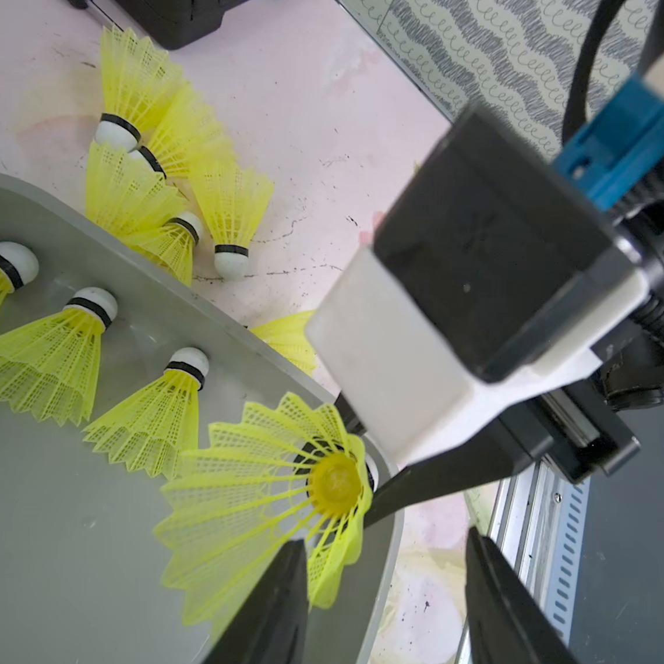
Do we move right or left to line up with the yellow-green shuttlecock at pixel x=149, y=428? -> left
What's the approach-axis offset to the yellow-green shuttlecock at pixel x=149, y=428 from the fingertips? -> 4.6 inches
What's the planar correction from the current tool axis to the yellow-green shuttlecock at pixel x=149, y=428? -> left: 5.3 inches, down: 2.1 inches
